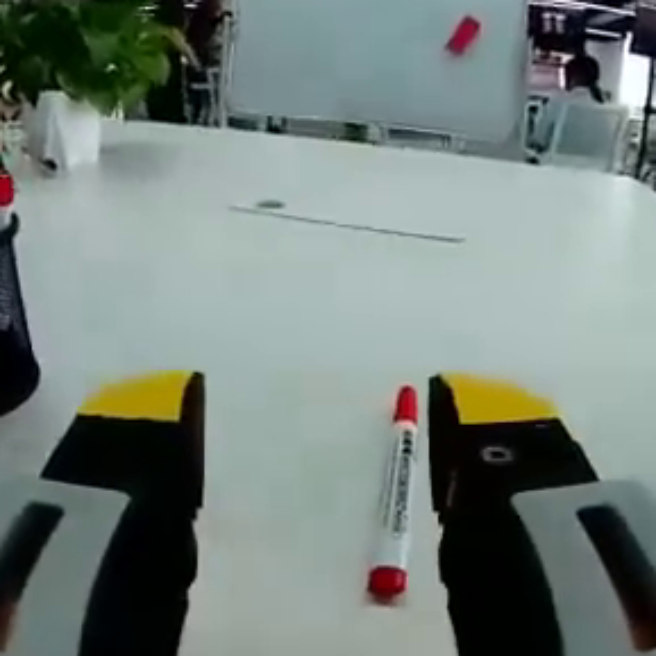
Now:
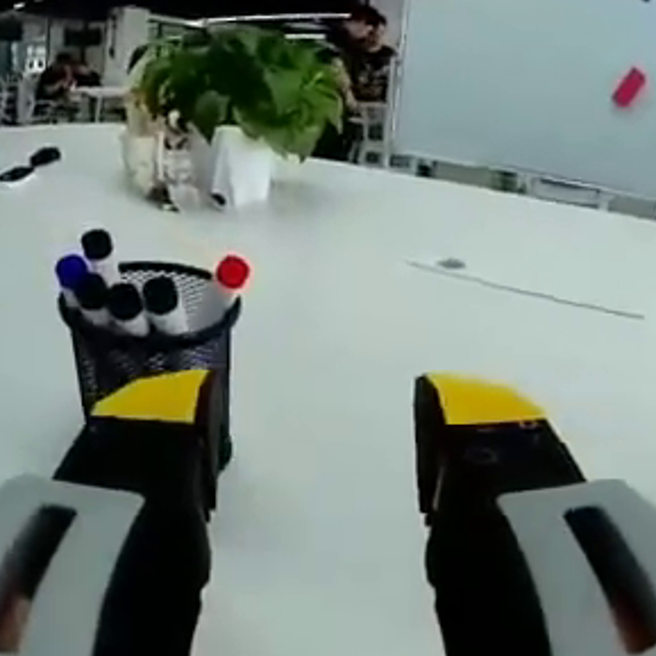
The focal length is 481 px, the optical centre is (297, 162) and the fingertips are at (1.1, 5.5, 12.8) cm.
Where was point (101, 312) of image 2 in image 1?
out of view
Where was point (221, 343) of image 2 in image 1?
[3, 257]
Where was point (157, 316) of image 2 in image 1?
out of view
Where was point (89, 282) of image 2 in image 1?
out of view
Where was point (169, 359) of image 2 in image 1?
out of view
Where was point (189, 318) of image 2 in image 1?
out of view
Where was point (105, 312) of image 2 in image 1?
out of view
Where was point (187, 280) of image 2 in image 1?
out of view
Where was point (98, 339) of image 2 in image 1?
out of view
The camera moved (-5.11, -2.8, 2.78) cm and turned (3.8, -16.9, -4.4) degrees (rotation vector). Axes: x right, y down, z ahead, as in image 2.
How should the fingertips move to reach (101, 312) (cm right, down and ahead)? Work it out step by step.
Same point in image 1: out of view, so can't triangulate
Depth ≈ 17.0 cm
Right of the camera ≈ -7.7 cm
Down from the camera ≈ 5.9 cm
From the fingertips = (right, down, depth) - fingertips = (-7.7, 5.9, 17.0) - (1.1, 5.5, 12.8) = (-8.8, 0.4, 4.2) cm
Between the fingers? no
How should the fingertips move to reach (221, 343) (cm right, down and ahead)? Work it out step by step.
Same point in image 1: (3, 257)
Lens distortion: large, but it has little effect on this depth
With the camera's turn undone = (3, 257) rotated by (-3.8, 16.9, 4.4) degrees = (163, 262)
Parallax in y = 262 - 343 = -81 px
Pixels from centre = 262 - 162 = 100 px
Depth = (focal length * move down - pixels from centre * move ahead) / parallax = (481 * (-2.8) - 100 * 2.78) / (-81) = (-1346.8 - 278) / (-81) = -1624.8 / (-81) = 20.1 cm
Right of the camera ≈ -3.4 cm
Down from the camera ≈ 8.1 cm
From the fingertips = (right, down, depth) - fingertips = (-3.4, 8.1, 20.1) - (1.1, 5.5, 12.8) = (-4.5, 2.6, 7.3) cm
Between the fingers? no
